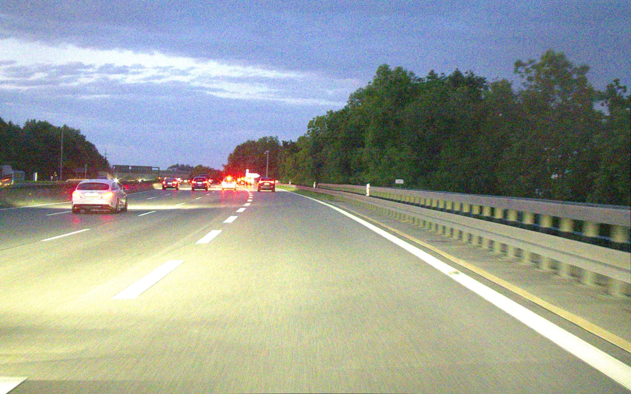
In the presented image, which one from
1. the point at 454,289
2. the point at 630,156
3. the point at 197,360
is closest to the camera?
the point at 197,360

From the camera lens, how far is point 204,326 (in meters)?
11.6

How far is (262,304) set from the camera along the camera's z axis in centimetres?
1361

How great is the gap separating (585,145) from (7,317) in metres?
61.0

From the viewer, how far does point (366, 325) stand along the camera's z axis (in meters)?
11.8

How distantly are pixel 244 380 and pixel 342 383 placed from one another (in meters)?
0.76

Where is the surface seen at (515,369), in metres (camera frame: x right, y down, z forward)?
(1.63, 1.42, 9.10)

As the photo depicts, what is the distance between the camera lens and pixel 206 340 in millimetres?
10597

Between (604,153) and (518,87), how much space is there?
980 centimetres

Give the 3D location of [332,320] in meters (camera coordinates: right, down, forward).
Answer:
(0.20, 1.37, 12.18)

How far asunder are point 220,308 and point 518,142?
62634 mm

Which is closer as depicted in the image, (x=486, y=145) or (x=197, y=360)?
(x=197, y=360)

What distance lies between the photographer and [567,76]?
7276 cm

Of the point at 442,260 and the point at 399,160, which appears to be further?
the point at 399,160

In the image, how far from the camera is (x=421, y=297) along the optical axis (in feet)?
47.8

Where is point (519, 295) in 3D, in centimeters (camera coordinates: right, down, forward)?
(273, 134, 1488)

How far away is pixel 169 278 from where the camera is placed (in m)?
16.9

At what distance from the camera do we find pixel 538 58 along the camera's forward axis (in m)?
74.5

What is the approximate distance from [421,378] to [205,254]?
13816mm

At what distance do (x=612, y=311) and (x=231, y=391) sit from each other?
5885 mm

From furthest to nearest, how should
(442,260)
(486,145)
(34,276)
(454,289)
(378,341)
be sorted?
1. (486,145)
2. (442,260)
3. (34,276)
4. (454,289)
5. (378,341)

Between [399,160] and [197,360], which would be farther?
[399,160]

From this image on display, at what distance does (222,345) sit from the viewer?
10316 mm
